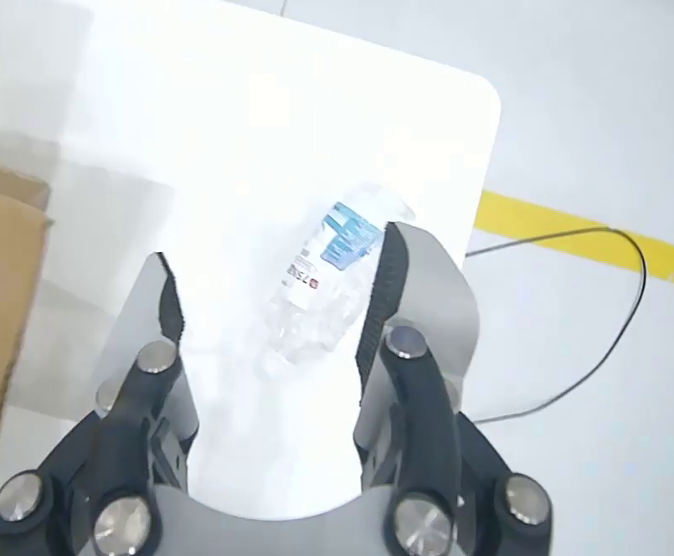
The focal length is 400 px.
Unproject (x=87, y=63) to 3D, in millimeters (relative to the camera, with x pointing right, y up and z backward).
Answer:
(-220, 185, -313)

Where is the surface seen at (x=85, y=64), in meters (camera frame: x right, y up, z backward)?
(-0.221, 0.185, -0.313)

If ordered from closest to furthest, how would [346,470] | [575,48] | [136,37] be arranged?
[136,37] < [346,470] < [575,48]

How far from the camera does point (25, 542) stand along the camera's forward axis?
0.208 feet

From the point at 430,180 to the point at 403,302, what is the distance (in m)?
0.309

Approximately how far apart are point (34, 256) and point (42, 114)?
25.0 centimetres

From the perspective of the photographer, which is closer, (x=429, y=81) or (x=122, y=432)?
(x=122, y=432)

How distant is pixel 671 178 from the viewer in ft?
3.577

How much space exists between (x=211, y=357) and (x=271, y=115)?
8.79 inches

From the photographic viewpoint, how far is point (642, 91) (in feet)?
3.470

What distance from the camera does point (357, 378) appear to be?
1.276 feet

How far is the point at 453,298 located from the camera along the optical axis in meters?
0.096

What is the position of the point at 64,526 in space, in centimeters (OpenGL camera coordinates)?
(-4.6, -4.3, -6.7)

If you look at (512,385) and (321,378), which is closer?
(321,378)

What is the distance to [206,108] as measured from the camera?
0.335m

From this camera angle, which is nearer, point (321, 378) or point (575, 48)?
point (321, 378)

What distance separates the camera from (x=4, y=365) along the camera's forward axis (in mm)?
157

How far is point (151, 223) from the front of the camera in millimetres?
339

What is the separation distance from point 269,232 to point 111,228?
0.138m

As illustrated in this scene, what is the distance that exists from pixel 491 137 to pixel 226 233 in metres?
0.264

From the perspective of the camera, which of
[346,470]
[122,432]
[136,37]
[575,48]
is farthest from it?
[575,48]

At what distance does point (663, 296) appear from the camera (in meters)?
1.107

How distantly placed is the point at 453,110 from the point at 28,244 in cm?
35.4
